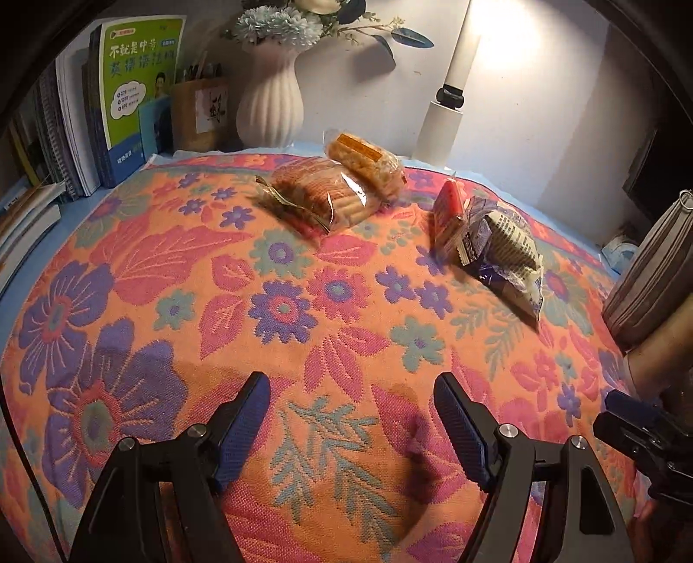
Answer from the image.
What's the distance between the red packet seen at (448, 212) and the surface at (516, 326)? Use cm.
10.4 centimetres
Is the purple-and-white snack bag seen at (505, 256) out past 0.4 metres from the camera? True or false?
false
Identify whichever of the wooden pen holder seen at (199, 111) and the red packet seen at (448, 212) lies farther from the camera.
the wooden pen holder
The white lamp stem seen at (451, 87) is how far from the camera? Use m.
0.230 metres
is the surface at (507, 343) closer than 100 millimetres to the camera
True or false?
false
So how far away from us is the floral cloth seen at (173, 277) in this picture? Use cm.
14.6 centimetres
